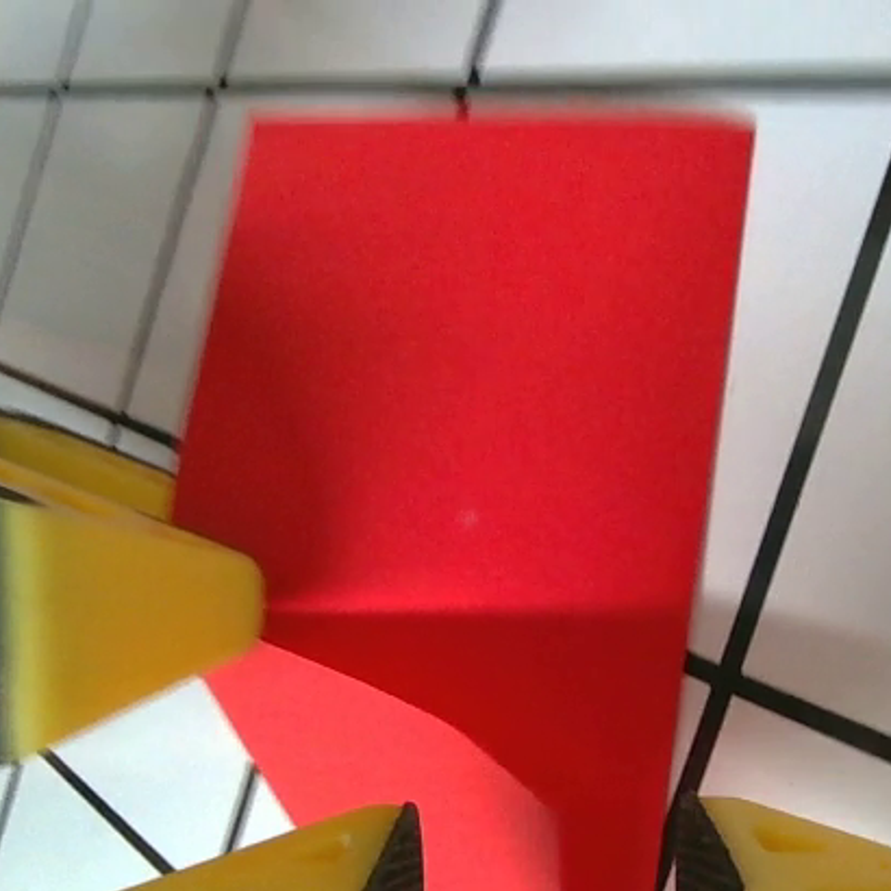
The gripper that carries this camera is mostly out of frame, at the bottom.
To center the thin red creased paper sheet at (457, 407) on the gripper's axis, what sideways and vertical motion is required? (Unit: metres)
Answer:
Go 0.016 m left and 0.022 m up.
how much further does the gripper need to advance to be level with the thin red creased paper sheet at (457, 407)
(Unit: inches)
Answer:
3.3 in in the pointing direction.
